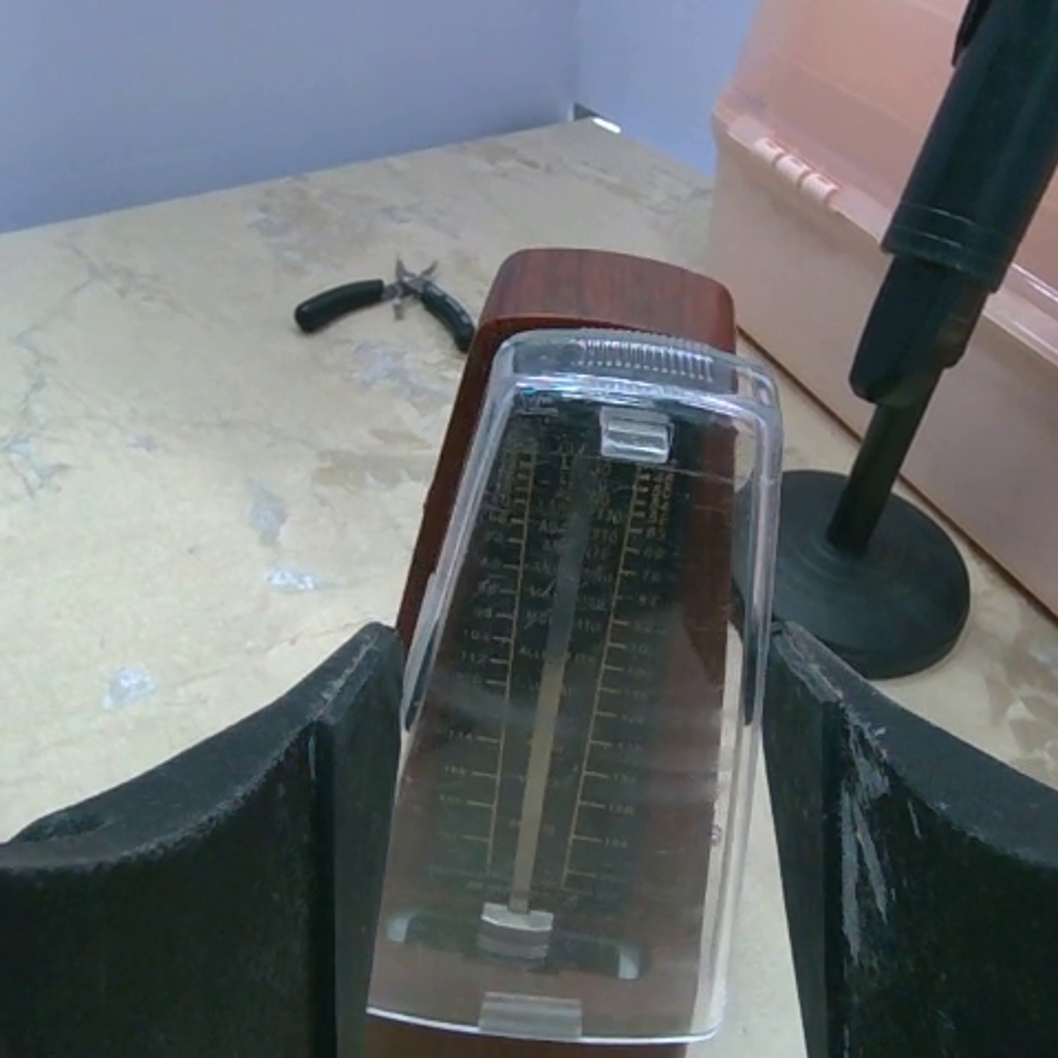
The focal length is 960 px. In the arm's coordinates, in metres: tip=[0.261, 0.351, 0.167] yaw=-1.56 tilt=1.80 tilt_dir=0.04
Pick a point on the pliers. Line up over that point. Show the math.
Pliers: pixel (327, 307)
Spot straight below the gripper: (585, 642)
Gap right in the picture ≈ -0.123 m
Gap up in the picture ≈ 0.349 m
Picture right, in the arm's axes = (cos(yaw), sin(yaw)) = (cos(-1.56), sin(-1.56)) = (0.011, -1.000)
Picture up, in the arm's axes = (-sin(yaw), cos(yaw)) = (1.000, 0.011)
Move = gap right · picture right + gap up · picture up = -0.123 · (0.011, -1.000) + 0.349 · (1.000, 0.011) = (0.348, 0.127) m
New position = tip + move = (0.261, 0.351) + (0.348, 0.127) = (0.609, 0.478) m
Length of the move = √(0.348² + 0.127²) = 0.370 m
Lined up already (within 0.02 m)? 0.370 ≥ 0.02, so no
